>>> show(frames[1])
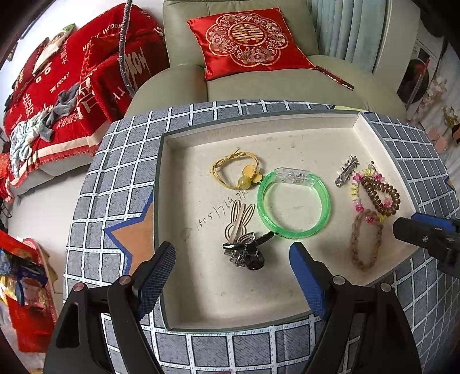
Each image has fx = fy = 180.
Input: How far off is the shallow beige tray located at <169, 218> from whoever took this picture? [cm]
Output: 17.4
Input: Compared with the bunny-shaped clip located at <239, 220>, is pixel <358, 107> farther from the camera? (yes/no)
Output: yes
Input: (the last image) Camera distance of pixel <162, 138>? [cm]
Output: 19.5
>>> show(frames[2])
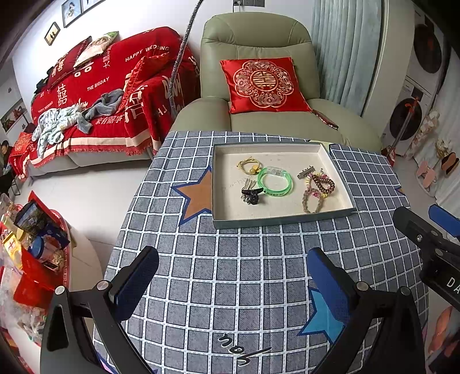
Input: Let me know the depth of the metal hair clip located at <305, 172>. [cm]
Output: 38.8
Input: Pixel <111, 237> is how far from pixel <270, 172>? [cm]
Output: 101.3
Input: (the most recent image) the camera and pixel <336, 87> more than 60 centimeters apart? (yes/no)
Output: yes
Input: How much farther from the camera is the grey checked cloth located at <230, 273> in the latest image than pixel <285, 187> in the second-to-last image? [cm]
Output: 9.3
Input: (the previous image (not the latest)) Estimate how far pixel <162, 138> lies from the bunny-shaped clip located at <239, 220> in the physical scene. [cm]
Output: 13.2
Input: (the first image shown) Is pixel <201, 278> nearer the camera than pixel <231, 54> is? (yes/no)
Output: yes
